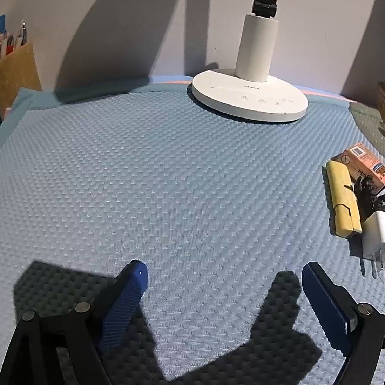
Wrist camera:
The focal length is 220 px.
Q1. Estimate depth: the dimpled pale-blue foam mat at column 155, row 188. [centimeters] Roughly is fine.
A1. I'd estimate 15 cm.

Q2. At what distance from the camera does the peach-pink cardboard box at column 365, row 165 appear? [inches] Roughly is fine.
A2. Looks like 6 in.

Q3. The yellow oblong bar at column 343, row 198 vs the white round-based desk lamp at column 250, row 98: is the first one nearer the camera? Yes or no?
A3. yes

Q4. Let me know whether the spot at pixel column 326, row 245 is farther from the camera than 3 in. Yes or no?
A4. yes

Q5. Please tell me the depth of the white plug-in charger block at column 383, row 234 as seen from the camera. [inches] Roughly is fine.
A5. The depth is 4 in.

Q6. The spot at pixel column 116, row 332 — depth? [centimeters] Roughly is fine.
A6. Roughly 7 cm from the viewpoint.

